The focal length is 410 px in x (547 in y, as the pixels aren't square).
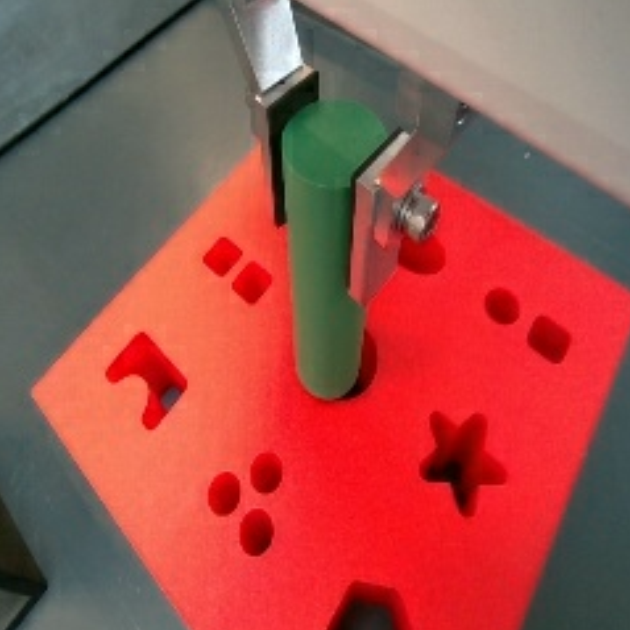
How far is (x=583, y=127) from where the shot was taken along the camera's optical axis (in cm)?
6.4

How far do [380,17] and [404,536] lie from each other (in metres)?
0.148

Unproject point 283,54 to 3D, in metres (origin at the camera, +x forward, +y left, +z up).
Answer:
(0.128, 0.010, 0.061)

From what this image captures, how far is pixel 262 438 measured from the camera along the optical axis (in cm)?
19.3

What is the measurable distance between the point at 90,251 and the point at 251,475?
21.8cm

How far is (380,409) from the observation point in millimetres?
196

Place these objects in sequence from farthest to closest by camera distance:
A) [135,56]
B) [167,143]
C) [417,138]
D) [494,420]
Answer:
[135,56]
[167,143]
[494,420]
[417,138]

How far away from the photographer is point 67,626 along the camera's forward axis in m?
0.207

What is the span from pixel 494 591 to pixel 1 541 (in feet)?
0.774

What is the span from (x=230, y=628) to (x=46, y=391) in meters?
0.134

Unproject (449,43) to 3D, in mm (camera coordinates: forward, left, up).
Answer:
(73, -24, 36)

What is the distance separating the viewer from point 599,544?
0.213 m

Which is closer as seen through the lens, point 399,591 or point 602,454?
point 399,591

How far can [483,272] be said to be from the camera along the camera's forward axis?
22.8 centimetres

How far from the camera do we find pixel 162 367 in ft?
0.787

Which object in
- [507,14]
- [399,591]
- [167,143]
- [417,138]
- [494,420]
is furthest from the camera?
[167,143]

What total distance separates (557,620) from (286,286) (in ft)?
0.609

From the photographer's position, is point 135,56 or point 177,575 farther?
point 135,56

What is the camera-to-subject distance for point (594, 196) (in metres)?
0.314

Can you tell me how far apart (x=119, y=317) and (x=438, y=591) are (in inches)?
7.46

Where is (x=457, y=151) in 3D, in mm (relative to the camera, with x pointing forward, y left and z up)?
(342, -117, 101)

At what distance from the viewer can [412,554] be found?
6.65 inches

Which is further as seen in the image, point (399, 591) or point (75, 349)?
point (75, 349)
